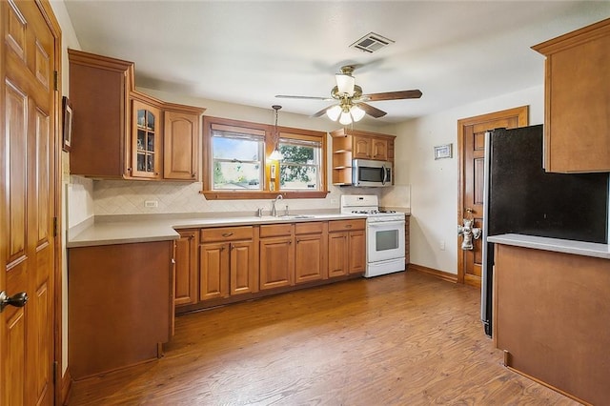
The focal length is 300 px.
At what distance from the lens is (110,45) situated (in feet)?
8.04

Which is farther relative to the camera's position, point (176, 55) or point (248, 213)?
point (248, 213)

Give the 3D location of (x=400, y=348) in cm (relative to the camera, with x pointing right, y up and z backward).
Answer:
(76, -115, -239)

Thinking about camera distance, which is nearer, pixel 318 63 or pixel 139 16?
pixel 139 16

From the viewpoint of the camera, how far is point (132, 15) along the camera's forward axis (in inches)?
80.7

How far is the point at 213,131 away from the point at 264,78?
43.1 inches

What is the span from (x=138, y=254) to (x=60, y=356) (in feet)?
2.32

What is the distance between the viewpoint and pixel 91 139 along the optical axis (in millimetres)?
2260

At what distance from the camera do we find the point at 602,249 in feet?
5.72

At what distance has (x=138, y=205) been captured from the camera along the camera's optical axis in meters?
3.35

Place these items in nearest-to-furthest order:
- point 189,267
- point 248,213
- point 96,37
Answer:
point 96,37, point 189,267, point 248,213

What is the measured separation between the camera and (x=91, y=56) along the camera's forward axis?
2.17 m

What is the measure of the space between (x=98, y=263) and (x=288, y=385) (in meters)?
1.50

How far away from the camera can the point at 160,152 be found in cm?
317

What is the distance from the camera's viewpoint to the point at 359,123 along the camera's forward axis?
4.99 m

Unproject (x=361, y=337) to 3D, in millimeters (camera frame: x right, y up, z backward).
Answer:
(483, -1148, -2578)

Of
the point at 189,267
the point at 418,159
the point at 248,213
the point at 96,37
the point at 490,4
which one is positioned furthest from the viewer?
the point at 418,159

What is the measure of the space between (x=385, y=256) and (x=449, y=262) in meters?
0.89

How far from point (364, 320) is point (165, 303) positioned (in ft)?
5.88

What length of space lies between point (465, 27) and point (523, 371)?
7.95 ft

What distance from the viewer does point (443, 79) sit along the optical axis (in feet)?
10.3

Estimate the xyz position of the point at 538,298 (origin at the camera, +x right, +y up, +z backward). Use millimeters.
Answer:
(1524, -624, -1974)

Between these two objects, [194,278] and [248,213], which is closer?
[194,278]
